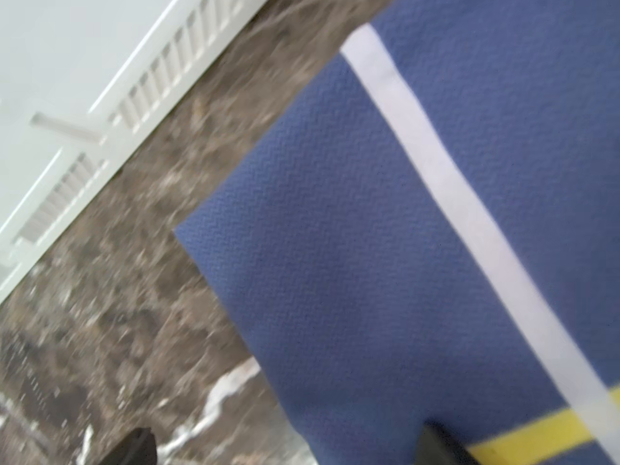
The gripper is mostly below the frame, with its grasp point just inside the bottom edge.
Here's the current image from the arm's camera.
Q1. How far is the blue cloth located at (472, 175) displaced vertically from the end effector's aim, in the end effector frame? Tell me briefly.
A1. It's 6.8cm up.

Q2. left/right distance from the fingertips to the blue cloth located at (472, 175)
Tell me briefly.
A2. From here, 5.3cm to the right.

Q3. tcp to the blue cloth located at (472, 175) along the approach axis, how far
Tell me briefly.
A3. About 2.9cm along the axis.

